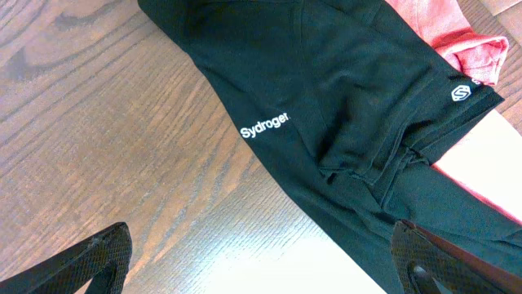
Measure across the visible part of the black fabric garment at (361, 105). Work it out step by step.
True span ~ 22.3 cm
Endpoints: (281, 187), (423, 43)
Span in the image = sqrt((423 - 281)**2 + (187 - 43)**2) = 202 px
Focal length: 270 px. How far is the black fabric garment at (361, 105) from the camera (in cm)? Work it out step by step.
Distance from the camera = focal length * true span / span in the image = 270 * 22.3 / 202 = 29.8 cm
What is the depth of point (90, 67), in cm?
30.5
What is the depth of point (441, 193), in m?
0.287
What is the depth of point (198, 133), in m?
0.309
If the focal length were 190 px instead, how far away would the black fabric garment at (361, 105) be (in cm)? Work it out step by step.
Distance from the camera = focal length * true span / span in the image = 190 * 22.3 / 202 = 21.0 cm
